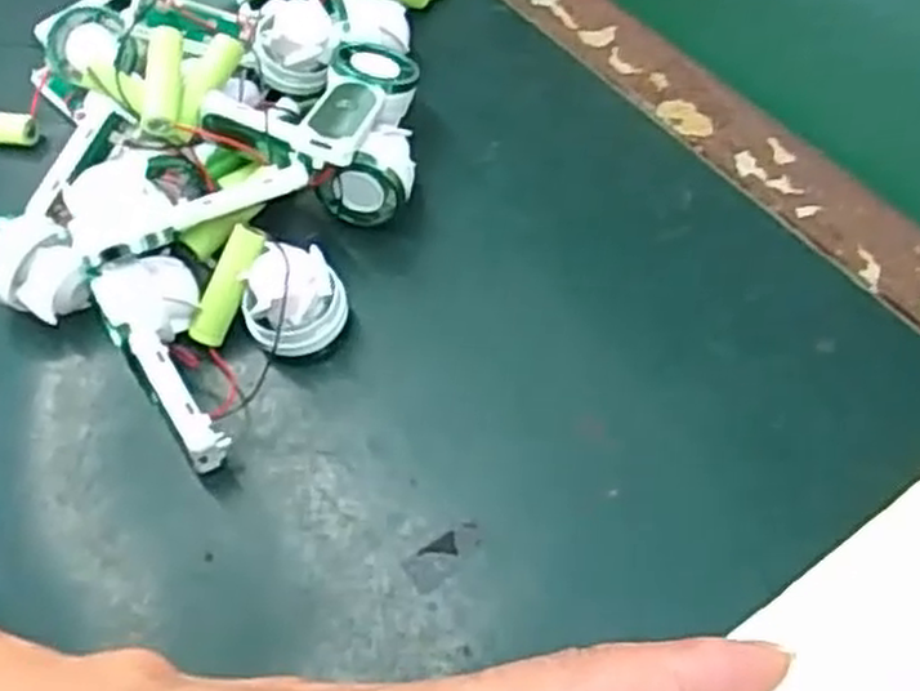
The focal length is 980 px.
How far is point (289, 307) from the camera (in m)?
0.376
